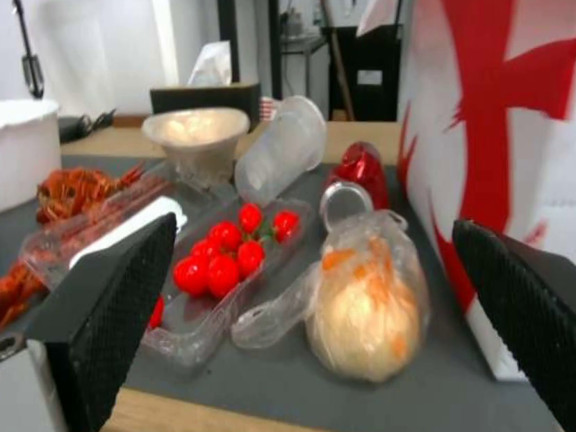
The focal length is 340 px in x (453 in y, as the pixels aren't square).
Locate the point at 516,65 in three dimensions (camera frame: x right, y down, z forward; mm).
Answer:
(130, -64, 190)

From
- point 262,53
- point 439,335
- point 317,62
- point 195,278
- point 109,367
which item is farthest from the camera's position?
point 317,62

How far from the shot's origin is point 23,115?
59.1cm

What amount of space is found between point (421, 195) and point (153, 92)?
2.023 feet

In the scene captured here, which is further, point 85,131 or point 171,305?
point 85,131

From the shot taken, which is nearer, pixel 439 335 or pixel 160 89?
pixel 439 335

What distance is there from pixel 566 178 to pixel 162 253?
199 mm

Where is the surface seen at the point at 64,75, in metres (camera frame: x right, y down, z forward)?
(-0.615, -0.291, 0.910)

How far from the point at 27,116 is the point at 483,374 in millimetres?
730

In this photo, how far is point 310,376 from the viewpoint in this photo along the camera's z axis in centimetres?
23.5

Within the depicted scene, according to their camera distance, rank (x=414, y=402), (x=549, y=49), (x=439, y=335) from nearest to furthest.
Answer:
(x=549, y=49), (x=414, y=402), (x=439, y=335)

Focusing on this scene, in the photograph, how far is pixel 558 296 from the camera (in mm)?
78

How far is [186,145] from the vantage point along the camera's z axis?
42.4 cm

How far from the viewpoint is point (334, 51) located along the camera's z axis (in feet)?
8.36

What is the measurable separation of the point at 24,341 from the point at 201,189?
0.36m

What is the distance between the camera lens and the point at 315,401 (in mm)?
220

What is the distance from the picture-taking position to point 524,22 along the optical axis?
183mm

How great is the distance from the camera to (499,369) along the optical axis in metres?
0.22

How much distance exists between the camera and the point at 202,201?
1.329 ft

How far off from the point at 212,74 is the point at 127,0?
0.760 feet

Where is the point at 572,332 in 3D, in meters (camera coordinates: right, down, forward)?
(0.061, 0.019, 0.073)

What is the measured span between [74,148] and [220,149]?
46.6cm

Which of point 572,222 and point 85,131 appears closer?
point 572,222
